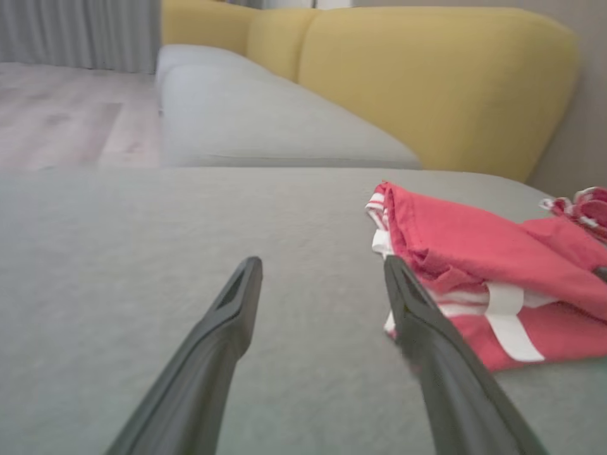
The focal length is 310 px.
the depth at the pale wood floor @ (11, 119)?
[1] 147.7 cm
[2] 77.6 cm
[1]
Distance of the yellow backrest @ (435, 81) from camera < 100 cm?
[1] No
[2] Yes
[2]
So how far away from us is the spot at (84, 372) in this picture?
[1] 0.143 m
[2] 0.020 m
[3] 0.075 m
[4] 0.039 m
[1]
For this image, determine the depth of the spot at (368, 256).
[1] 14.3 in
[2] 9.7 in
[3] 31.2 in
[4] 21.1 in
[2]
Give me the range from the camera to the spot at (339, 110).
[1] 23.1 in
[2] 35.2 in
[2]
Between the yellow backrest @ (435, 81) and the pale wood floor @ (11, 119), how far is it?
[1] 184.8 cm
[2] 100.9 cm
[1]
